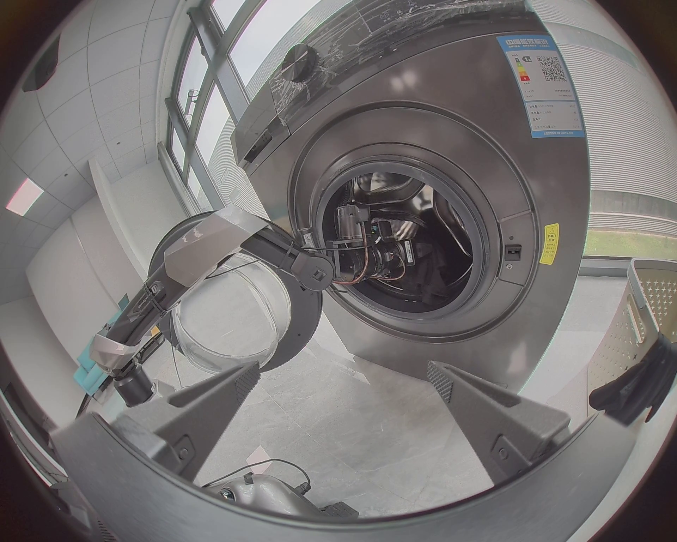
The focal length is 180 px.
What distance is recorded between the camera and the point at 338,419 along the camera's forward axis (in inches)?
19.56

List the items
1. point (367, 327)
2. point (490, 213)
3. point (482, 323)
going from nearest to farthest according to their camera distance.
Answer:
point (490, 213) < point (482, 323) < point (367, 327)

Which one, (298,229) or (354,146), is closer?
(354,146)

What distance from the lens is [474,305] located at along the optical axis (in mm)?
258

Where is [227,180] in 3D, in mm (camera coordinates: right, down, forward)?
(-1318, -1049, 1826)

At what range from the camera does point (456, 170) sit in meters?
0.176

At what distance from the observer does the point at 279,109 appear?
228mm

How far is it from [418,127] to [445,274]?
0.314m

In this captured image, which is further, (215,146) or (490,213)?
(215,146)

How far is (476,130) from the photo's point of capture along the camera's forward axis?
0.430ft

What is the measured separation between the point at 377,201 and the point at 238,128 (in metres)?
0.445

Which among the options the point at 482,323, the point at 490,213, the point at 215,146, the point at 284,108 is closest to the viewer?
the point at 490,213

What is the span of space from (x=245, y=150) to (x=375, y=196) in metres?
0.401

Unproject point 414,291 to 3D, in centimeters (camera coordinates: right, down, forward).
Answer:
(17.8, 5.1, 41.4)

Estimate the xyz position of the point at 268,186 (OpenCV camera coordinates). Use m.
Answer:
(-0.161, -0.189, 0.376)

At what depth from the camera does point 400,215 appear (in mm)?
551

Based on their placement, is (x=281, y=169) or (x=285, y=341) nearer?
(x=281, y=169)

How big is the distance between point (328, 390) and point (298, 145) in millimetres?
741

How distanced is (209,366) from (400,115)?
1.903 feet

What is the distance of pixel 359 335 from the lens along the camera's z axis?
55.0 cm

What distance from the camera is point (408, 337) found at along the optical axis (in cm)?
40.8

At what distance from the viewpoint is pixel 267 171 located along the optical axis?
0.345 metres

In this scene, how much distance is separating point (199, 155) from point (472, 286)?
306.0 cm
